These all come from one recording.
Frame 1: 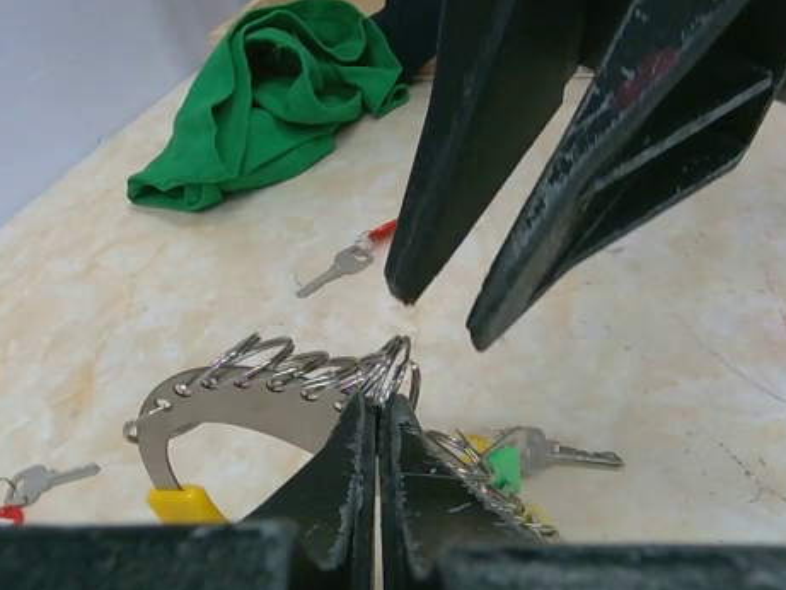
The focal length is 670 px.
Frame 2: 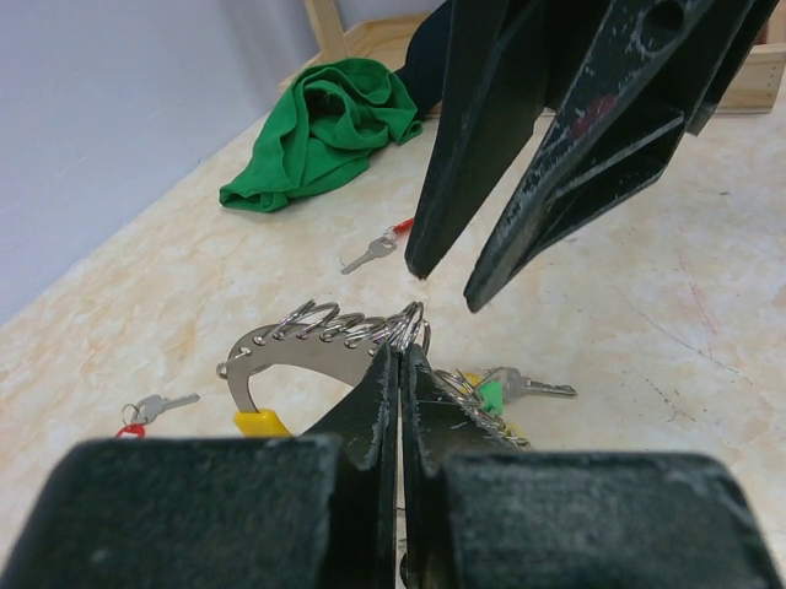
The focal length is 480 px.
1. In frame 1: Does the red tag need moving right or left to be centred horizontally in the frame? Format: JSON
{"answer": "right"}
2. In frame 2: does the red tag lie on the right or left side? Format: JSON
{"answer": "left"}
